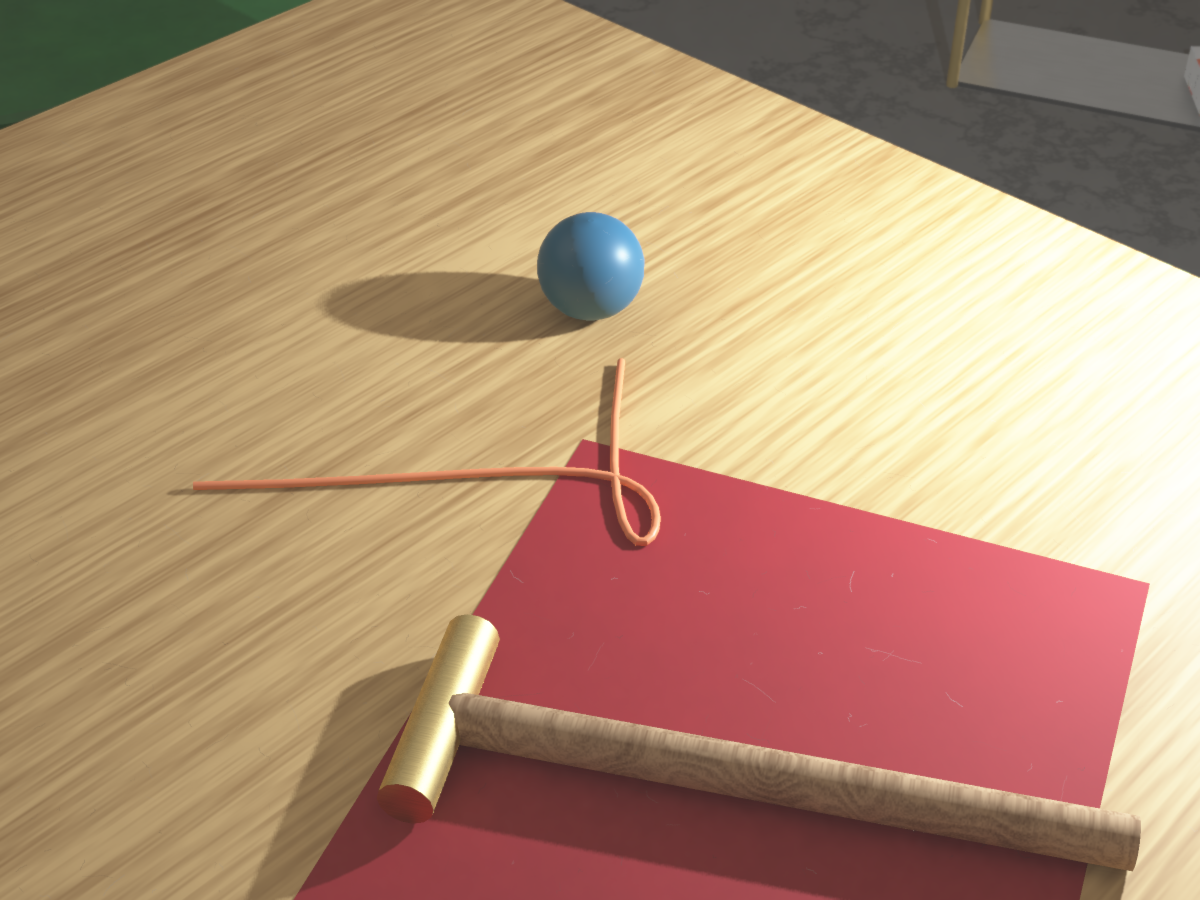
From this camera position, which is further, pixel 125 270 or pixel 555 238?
pixel 125 270

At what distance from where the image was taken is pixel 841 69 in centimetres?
268.5

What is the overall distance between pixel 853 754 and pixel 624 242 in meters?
0.372

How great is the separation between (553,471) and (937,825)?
0.311 m

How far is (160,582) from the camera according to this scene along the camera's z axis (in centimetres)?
94.1

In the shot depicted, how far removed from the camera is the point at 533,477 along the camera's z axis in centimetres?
100.8

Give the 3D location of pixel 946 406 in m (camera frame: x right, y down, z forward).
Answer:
(0.204, -0.026, 1.060)

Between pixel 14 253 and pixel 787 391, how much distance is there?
0.515m

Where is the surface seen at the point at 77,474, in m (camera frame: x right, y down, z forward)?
(-0.293, 0.014, 1.007)

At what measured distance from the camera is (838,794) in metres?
0.809

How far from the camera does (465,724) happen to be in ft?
2.752

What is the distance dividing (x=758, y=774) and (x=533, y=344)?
376 mm

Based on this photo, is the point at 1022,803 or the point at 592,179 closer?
the point at 1022,803

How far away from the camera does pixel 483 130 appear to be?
130.4 centimetres

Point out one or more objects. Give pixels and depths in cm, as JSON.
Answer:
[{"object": "ball", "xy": [590, 266], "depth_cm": 107.7}]

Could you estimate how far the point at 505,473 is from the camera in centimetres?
100.4

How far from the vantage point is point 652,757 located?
32.42 inches

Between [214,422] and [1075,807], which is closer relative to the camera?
[1075,807]
